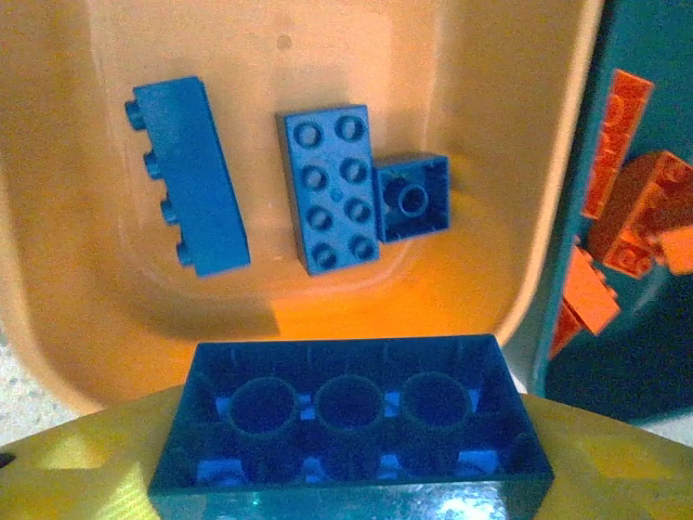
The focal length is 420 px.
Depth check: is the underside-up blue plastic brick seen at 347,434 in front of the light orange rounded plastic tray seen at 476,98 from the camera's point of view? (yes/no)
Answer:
yes
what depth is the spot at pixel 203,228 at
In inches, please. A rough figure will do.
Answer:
Depth: 6 in.
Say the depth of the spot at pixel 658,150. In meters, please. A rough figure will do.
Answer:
Looks like 0.23 m.
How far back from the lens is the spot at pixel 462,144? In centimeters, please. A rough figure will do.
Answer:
That's 18 cm.
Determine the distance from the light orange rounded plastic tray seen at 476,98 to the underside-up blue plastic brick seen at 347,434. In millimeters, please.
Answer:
Roughly 143 mm in a straight line.
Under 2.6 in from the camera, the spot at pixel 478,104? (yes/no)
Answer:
no
